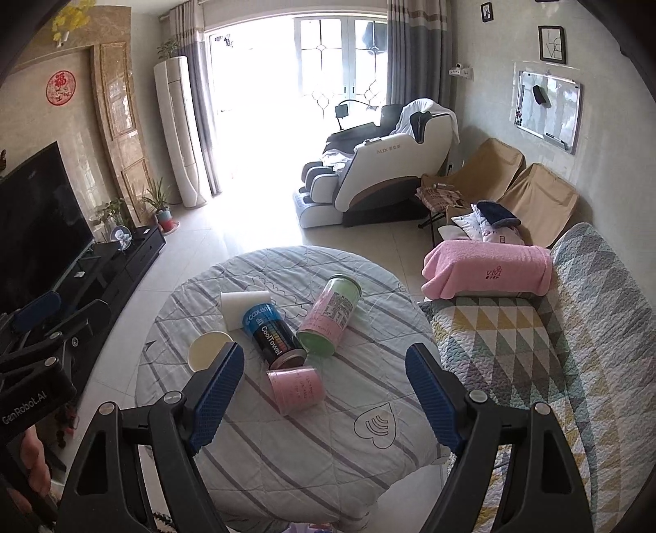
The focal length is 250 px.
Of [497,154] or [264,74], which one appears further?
[264,74]

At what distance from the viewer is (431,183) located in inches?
69.12

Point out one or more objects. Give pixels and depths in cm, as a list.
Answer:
- sofa (533, 348): 72.1 cm
- pink towel (488, 268): 82.5 cm

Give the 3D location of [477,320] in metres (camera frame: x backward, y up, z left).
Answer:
(-0.837, -0.149, -0.589)

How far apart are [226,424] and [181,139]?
2667mm

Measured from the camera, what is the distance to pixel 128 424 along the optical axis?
5.6 cm

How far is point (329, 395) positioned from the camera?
1.159 ft

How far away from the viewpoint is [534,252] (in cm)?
82.3

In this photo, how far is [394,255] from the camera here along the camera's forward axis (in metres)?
1.73

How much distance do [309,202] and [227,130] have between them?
6.168ft

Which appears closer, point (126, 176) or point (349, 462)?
point (349, 462)

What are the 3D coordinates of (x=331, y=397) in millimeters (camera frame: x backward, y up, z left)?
(-350, -173, -11)

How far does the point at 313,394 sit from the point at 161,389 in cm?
27.1

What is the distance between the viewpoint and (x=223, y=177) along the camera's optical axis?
8.913ft

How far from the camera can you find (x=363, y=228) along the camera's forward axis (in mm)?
1984

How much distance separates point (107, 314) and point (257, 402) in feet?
0.93

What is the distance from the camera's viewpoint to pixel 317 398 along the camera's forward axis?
31.8 cm

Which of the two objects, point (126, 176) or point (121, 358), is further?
point (126, 176)
